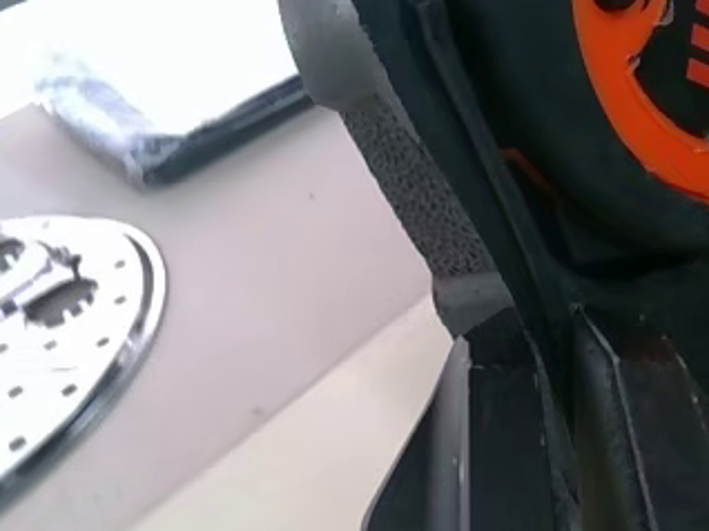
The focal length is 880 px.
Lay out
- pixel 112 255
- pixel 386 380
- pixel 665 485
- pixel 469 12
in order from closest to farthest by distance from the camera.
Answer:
1. pixel 665 485
2. pixel 469 12
3. pixel 386 380
4. pixel 112 255

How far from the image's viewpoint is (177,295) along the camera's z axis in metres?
0.346

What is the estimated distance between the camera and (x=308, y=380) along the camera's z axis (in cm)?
27.7

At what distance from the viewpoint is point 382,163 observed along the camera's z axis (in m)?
0.096

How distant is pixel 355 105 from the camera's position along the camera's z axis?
0.093 m

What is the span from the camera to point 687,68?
10.0 cm

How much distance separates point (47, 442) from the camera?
0.297 meters

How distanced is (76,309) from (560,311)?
0.294m

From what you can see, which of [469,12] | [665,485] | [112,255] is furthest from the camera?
[112,255]

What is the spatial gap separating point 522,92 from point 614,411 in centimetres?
3.3

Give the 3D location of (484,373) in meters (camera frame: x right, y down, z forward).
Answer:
(0.012, 0.010, 0.082)

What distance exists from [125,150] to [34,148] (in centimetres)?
10.9

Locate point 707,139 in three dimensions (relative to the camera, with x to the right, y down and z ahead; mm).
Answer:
(42, -15, 102)

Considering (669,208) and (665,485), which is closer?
(665,485)

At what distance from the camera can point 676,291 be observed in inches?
4.23

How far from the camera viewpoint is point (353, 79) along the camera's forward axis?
0.088m

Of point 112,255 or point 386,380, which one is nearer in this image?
point 386,380

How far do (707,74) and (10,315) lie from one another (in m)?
0.324

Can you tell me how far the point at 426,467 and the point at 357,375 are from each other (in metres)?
0.199

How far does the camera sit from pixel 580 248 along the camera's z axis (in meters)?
0.097

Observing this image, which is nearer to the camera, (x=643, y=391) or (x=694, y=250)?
(x=643, y=391)

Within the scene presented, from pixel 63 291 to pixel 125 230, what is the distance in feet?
0.131

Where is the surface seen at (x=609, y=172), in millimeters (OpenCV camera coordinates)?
(27, -10, 92)
